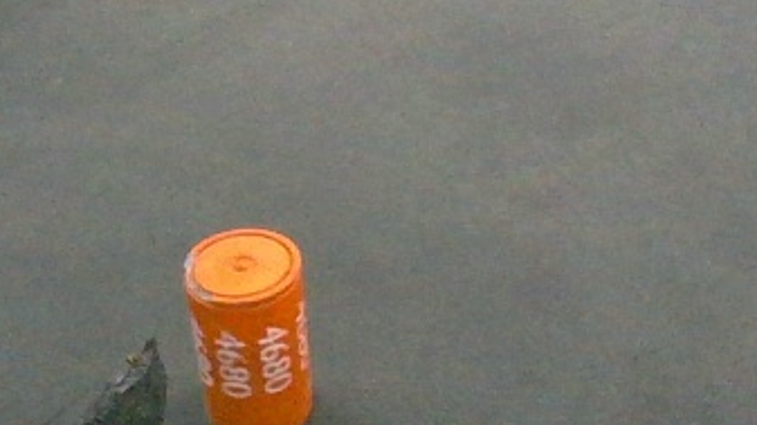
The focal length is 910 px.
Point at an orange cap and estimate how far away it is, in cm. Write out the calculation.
Location: (248, 336)
Endpoints: (195, 341), (309, 333)
Size in the image = sqrt((309 - 195)**2 + (341 - 333)**2) = 114 px
Actual size ~ 4.5 cm
Depth = focal length * actual size / size in the image = 910 * 4.5 / 114 = 35.9 cm
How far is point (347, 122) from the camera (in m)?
0.64
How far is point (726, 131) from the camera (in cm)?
64.3
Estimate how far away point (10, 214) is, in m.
0.52
